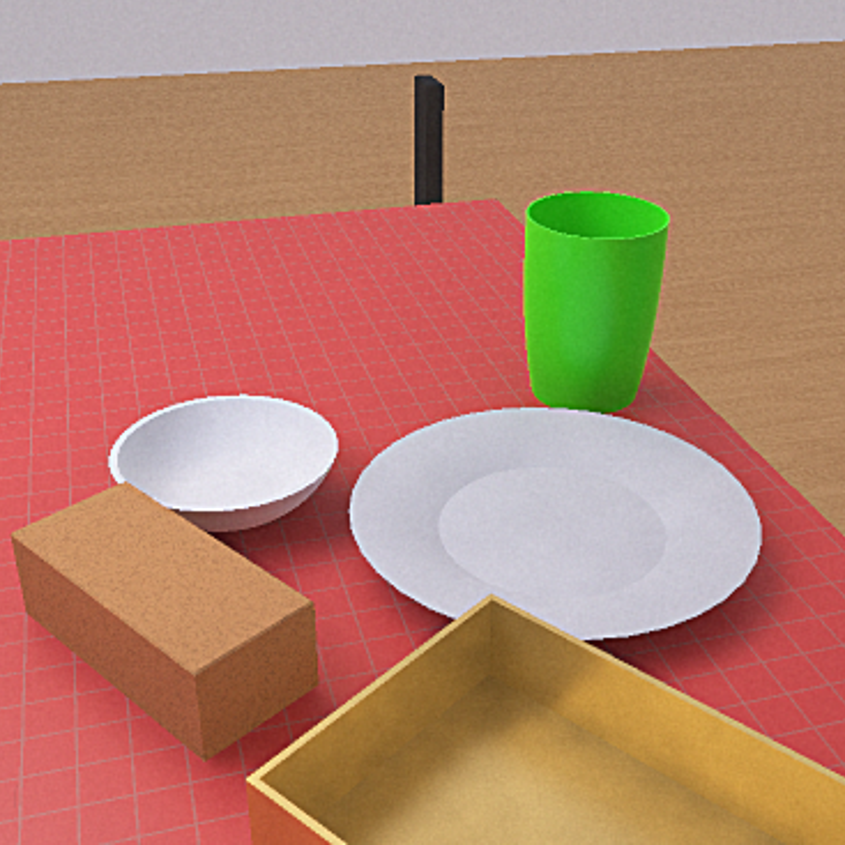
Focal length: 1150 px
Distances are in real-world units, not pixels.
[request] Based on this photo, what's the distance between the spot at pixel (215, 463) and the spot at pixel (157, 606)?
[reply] Around 14.5 cm.
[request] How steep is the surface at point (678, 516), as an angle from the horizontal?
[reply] Around 26 deg.
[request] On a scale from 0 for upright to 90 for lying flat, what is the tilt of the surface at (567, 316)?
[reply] Around 3 deg.
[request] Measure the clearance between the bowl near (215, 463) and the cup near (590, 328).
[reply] Around 11.7 cm.
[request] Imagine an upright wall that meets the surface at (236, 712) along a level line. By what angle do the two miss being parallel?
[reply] Around 0 deg.
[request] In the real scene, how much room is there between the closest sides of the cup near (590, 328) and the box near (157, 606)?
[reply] Around 20.8 cm.
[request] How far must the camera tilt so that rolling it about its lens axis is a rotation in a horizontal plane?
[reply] Around 60 deg.
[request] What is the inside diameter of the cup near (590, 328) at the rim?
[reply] Around 6.6 cm.
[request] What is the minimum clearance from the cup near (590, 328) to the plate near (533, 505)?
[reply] Around 2.0 cm.
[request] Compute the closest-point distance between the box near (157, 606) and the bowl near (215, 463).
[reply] Around 0.5 cm.
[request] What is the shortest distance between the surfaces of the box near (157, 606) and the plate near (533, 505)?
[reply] Around 4.3 cm.
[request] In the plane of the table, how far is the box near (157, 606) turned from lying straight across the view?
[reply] Around 44 deg.
